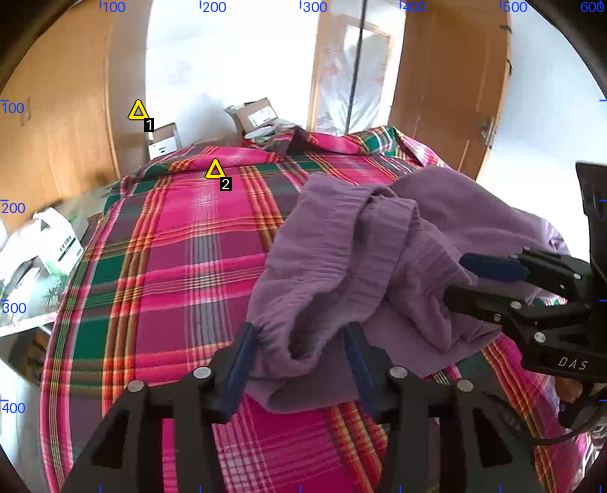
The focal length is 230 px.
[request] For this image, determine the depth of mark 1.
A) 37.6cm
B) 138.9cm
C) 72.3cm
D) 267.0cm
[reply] C
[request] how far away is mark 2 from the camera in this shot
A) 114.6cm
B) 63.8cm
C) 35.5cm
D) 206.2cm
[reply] C
